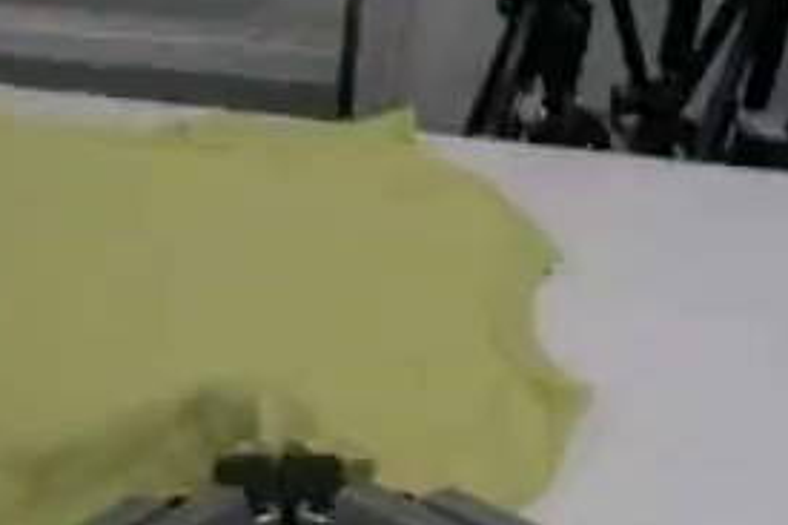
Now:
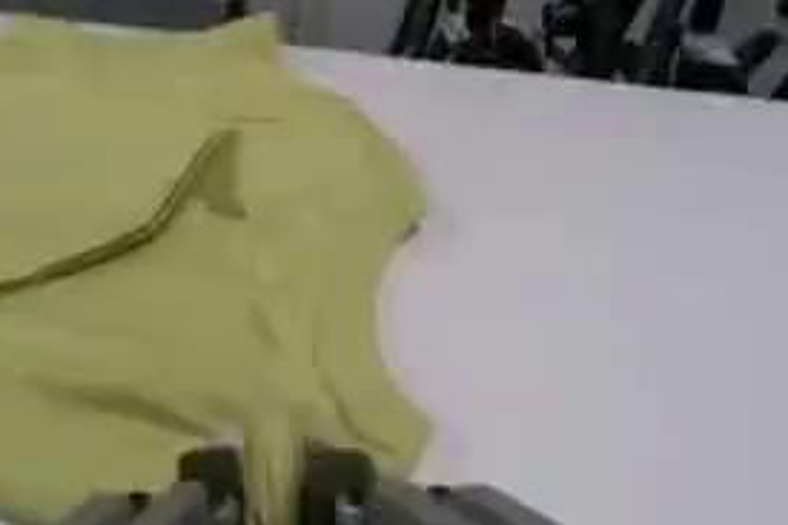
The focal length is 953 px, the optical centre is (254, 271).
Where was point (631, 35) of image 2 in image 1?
[689, 113]
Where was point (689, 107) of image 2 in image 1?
[753, 184]
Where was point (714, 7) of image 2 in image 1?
[765, 87]
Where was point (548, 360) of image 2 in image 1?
[661, 364]
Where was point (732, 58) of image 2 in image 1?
[783, 132]
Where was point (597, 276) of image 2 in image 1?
[690, 310]
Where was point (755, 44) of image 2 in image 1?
out of view
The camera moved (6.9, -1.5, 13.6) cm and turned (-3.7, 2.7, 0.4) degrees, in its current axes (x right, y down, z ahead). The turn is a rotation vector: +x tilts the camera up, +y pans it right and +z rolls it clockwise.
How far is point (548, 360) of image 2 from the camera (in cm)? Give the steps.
In image 1: (661, 364)
Lens distortion: small
Corrected for the turn = (661, 364) rotated by (3.7, -2.7, -0.4) degrees = (608, 298)
Disparity in y = 298 - 360 = -62 px
Pixels from centre = 298 - 271 = 27 px
Depth = (focal length * move down - pixels from centre * move ahead) / disparity = (953 * (-1.5) - 27 * 13.6) / (-62) = (-1429.5 - 367.2) / (-62) = -1796.7 / (-62) = 29.0 cm
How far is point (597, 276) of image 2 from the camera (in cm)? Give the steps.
In image 1: (690, 310)
Lens distortion: small
Corrected for the turn = (690, 310) rotated by (3.7, -2.7, -0.4) degrees = (637, 245)
Disparity in x = 637 - 597 = 40 px
Pixels from centre = 637 - 254 = 383 px
Depth = (focal length * move right - pixels from centre * move ahead) / disparity = (953 * 6.9 - 383 * 13.6) / 40 = (6575.7 - 5208.8) / 40 = 1366.9 / 40 = 34.2 cm
